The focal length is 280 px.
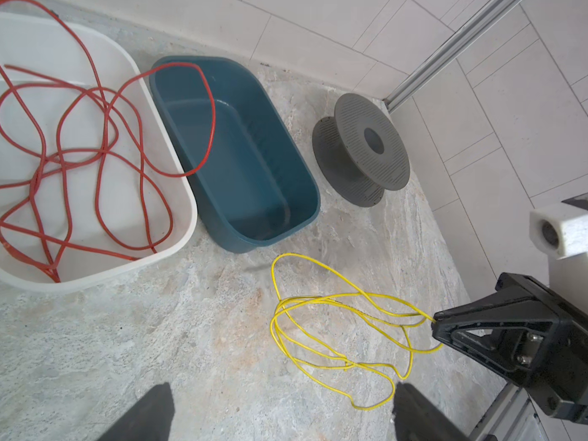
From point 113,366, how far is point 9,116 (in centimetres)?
25.0

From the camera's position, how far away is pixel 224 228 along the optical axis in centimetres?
30.4

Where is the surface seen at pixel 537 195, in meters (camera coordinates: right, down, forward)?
(0.522, -0.048, 0.633)

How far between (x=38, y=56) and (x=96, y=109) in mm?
62

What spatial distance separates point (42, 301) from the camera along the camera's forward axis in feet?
0.777

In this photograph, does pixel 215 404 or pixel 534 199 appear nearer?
pixel 215 404

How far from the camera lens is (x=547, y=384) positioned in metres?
0.215

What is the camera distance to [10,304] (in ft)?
0.736

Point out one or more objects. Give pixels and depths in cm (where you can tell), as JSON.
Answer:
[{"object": "cables", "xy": [329, 298]}, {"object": "tangled red wire", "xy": [67, 154]}, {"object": "blue tub", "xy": [242, 163], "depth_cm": 42.8}, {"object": "dark grey spool", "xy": [365, 150], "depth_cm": 51.9}]

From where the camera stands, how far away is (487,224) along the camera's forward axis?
0.704m

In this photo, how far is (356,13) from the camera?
1.857ft

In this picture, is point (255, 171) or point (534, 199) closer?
point (255, 171)

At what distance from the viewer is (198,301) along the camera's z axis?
0.314 meters

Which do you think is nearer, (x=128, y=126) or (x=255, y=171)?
(x=128, y=126)

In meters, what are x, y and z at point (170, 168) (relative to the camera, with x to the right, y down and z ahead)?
(-0.132, -0.050, 0.297)

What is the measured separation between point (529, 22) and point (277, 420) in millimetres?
843

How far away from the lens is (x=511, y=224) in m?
0.669

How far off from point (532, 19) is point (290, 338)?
0.770 m
